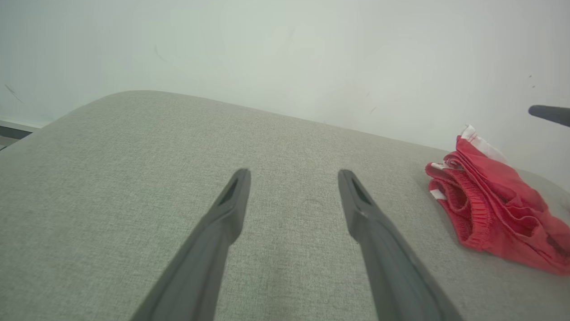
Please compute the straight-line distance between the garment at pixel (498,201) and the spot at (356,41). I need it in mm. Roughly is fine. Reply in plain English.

Approximately 465 millimeters.

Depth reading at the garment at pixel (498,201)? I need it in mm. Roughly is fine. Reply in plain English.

Around 220 millimeters.

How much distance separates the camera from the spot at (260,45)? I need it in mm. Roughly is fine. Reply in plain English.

Depth: 548 millimeters.

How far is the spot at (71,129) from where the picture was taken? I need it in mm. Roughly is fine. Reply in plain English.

That's 284 millimeters.

